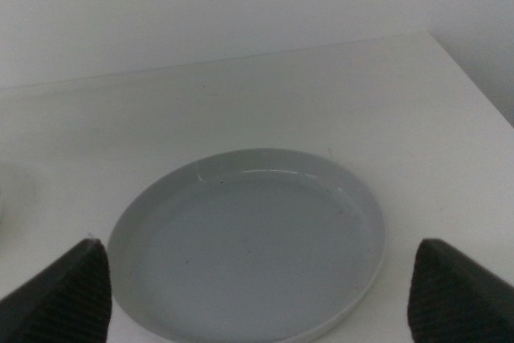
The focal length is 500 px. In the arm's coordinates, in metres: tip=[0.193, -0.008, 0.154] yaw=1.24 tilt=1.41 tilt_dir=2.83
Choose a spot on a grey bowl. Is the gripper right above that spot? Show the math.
Grey bowl: at (250, 243)
Going straight down, the gripper lands: below the image
Offset right in the image ≈ -0.014 m
Offset up in the image ≈ 0.177 m
Image right, in the arm's axes = (cos(yaw), sin(yaw)) = (cos(1.24), sin(1.24)) = (0.325, 0.946)
Image up, in the arm's axes = (-sin(yaw), cos(yaw)) = (-0.946, 0.325)
Move = offset right × image right + offset up × image up = -0.014 × (0.325, 0.946) + 0.177 × (-0.946, 0.325) = (-0.172, 0.044) m
Goal = tip + move = (0.193, -0.008) + (-0.172, 0.044) = (0.021, 0.036) m
Length of the move = √((-0.172)² + 0.044²) = 0.178 m
Lined up (within 0.02 m)? 0.178 ≥ 0.02, so no
